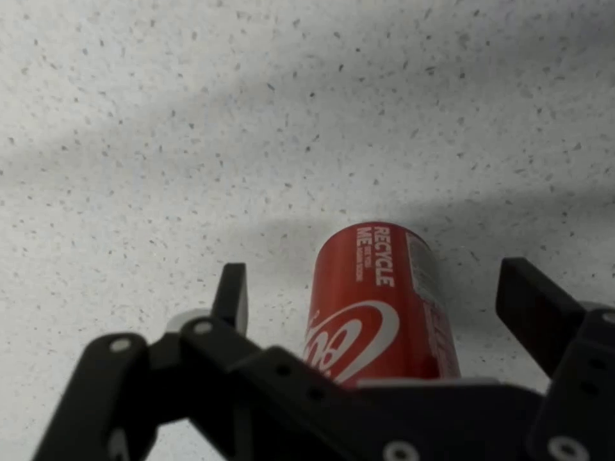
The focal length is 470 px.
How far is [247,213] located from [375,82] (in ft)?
0.275

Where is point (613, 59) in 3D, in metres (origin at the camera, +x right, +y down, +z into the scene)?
(0.110, -0.062, 0.174)

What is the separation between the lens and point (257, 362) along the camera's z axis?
0.093 m

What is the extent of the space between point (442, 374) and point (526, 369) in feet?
0.439

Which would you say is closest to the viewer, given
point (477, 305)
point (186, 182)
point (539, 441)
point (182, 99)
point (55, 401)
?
point (539, 441)

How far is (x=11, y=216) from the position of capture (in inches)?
9.26

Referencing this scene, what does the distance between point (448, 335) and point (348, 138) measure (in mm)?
88

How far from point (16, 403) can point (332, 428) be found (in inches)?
13.47

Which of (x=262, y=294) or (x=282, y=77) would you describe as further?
(x=262, y=294)

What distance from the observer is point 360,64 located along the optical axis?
18.1cm

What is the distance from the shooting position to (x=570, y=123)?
0.614 feet

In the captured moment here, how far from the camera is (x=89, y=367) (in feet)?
0.317

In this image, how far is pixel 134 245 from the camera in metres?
0.239

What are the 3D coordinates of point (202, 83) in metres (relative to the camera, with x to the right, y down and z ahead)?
(-0.043, -0.061, 0.190)

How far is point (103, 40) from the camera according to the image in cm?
18.3

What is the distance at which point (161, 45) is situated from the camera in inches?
7.19

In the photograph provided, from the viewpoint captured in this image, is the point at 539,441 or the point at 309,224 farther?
the point at 309,224

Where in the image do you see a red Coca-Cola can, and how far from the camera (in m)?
(383, 307), 0.170 m
